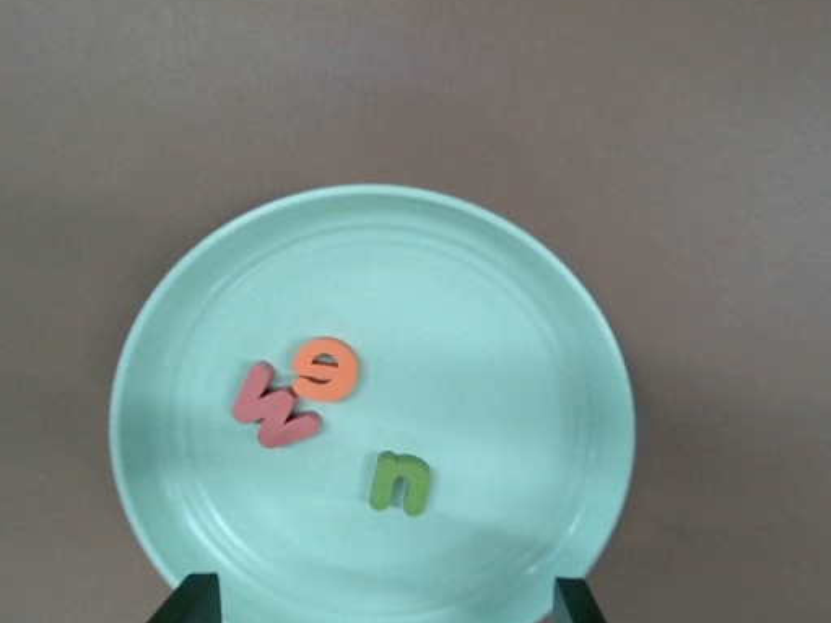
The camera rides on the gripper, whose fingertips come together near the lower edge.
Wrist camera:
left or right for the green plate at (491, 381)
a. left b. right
b
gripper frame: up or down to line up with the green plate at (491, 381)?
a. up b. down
a
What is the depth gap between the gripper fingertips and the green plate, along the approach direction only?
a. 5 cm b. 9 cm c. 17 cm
b
